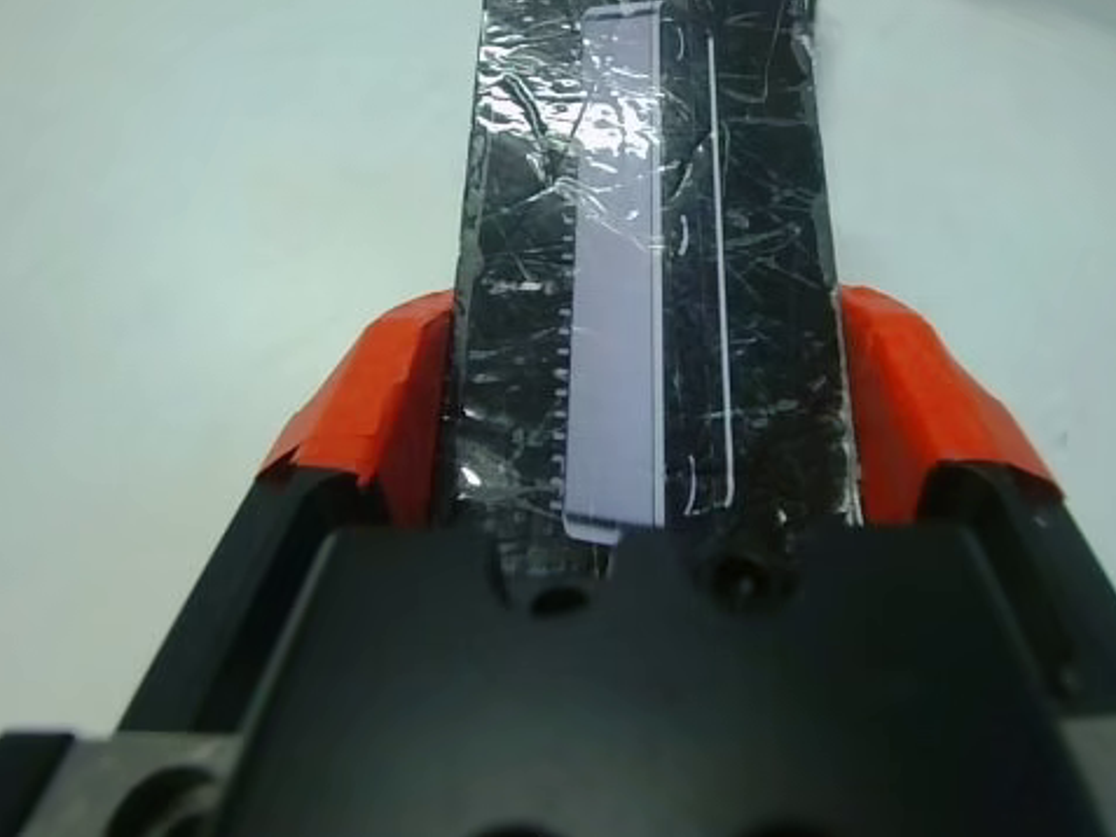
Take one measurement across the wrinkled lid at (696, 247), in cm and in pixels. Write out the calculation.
Physical size: about 6.1 cm
Opposite edges: (459, 267), (829, 237)
Apparent size = sqrt((829 - 459)^2 + (267 - 237)^2) = 371 px
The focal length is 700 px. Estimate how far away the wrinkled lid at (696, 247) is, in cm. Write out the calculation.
Distance = focal length * physical size / apparent size = 700 * 6.1 / 371 = 11.5 cm
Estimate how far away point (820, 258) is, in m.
0.115
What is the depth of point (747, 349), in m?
0.108
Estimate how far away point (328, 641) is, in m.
0.052
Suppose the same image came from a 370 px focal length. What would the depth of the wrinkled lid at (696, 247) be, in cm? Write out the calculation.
Distance = focal length * physical size / apparent size = 370 * 6.1 / 371 = 6.1 cm
